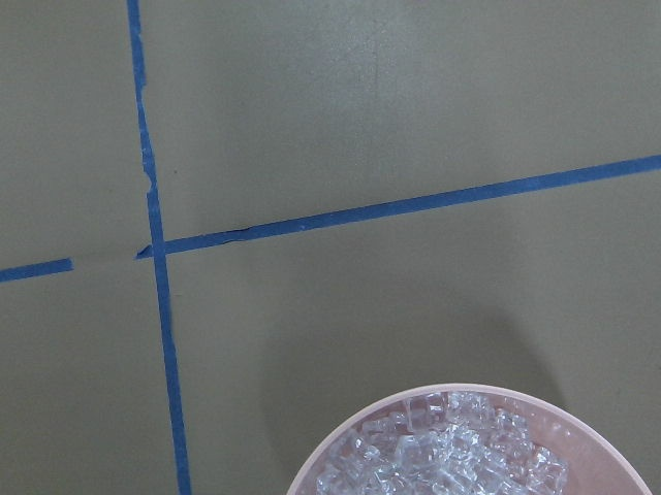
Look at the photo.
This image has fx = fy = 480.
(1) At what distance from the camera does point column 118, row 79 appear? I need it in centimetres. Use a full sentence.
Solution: The z-distance from the camera to point column 118, row 79 is 38.7 cm.
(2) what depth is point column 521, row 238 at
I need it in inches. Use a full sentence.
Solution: Along the camera's viewing axis, point column 521, row 238 is 13.4 in out.
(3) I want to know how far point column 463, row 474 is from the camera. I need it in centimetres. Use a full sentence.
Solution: From where the picture was taken, point column 463, row 474 is about 28.4 cm away.
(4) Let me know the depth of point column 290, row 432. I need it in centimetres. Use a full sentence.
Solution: The depth of point column 290, row 432 is 34.6 cm.
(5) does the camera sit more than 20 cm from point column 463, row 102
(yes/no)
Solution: Yes.
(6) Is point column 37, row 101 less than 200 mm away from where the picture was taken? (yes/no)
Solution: No.
